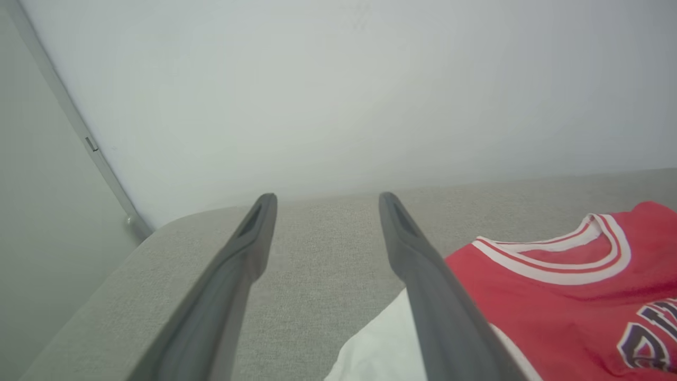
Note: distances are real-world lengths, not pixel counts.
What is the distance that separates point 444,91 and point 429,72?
0.053 meters

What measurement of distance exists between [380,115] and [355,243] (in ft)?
1.079

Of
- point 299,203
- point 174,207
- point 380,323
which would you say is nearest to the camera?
point 380,323

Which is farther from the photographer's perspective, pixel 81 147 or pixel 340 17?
pixel 81 147

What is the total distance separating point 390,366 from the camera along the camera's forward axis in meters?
0.195

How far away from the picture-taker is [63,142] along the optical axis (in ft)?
1.769

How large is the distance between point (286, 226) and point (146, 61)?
0.475 meters

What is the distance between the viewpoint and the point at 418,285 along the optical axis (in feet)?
0.225

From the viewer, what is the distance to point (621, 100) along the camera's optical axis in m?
0.515

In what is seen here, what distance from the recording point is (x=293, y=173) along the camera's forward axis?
63.6 cm

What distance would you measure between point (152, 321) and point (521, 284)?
0.374m

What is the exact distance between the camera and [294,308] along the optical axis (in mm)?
252

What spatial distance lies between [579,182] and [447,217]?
0.234 meters

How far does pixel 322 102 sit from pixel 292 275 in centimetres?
37.9

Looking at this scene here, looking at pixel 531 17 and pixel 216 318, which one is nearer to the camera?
pixel 216 318

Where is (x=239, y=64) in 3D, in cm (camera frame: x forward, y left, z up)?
(52.0, 20.0, 23.7)

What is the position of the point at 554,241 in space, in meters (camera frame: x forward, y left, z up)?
(0.277, -0.240, -0.067)

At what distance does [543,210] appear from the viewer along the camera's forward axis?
1.079 feet

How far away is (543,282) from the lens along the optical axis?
23.3cm

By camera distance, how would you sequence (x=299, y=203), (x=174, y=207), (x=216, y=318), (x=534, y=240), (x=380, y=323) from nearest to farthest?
(x=216, y=318)
(x=380, y=323)
(x=534, y=240)
(x=299, y=203)
(x=174, y=207)

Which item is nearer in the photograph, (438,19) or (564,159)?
(438,19)

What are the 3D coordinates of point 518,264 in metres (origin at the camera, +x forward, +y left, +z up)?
(0.254, -0.183, -0.084)

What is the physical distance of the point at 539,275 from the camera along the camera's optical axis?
0.786 feet
